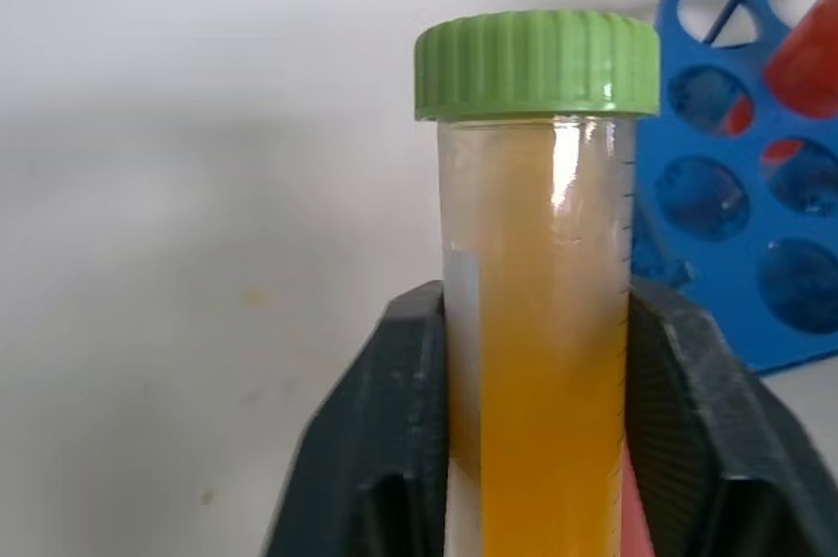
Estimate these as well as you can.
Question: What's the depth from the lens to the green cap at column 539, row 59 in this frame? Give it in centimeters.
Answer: 7 cm.

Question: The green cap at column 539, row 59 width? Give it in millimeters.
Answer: 12 mm.

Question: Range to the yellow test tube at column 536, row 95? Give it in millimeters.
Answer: 71 mm.

